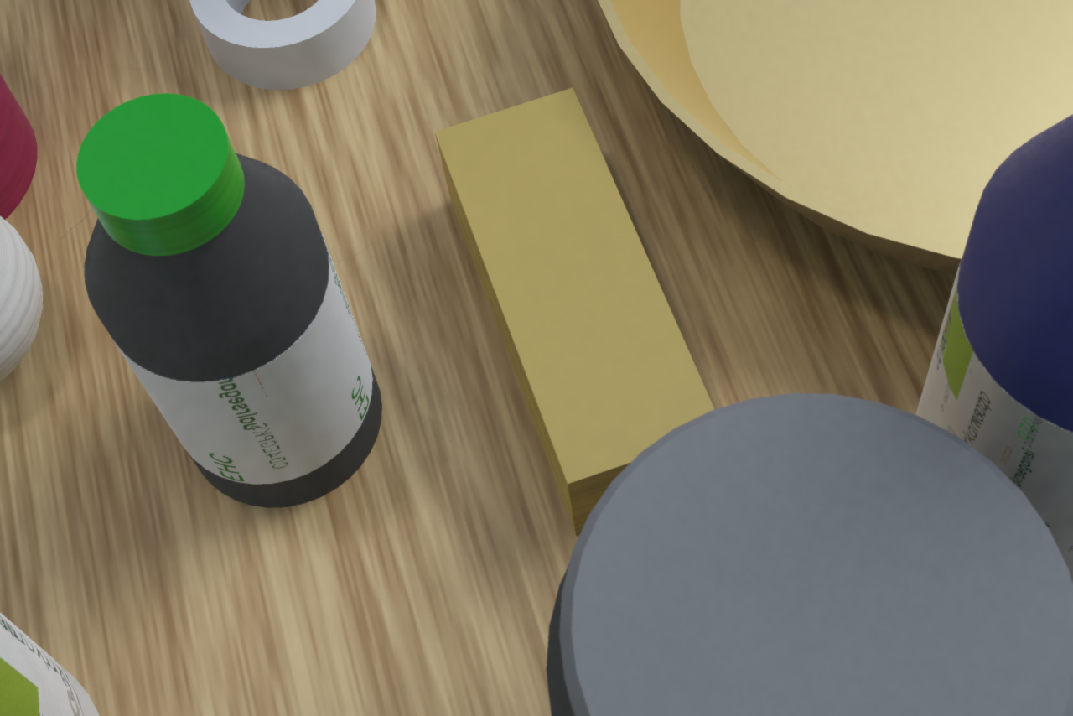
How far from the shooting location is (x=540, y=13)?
46.4cm

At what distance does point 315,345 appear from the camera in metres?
0.35

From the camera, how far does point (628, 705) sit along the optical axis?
0.783 ft

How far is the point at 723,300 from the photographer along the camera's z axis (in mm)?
413

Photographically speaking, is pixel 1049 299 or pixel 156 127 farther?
pixel 156 127

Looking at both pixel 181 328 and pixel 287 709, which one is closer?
pixel 181 328

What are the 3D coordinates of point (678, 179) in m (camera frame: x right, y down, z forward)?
(0.039, -0.049, 0.432)

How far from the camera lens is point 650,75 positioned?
393 millimetres

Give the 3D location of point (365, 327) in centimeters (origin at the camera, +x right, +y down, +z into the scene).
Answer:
(-4.6, -0.8, 41.8)

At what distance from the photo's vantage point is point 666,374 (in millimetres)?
368

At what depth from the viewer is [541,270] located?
384 mm

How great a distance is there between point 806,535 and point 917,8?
0.805 feet

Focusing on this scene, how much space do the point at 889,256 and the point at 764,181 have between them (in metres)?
0.05

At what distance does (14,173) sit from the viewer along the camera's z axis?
44.1 centimetres

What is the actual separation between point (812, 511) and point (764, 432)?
0.02 m

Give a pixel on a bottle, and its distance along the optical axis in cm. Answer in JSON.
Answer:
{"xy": [225, 303], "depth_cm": 32.0}

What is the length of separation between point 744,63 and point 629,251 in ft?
0.29
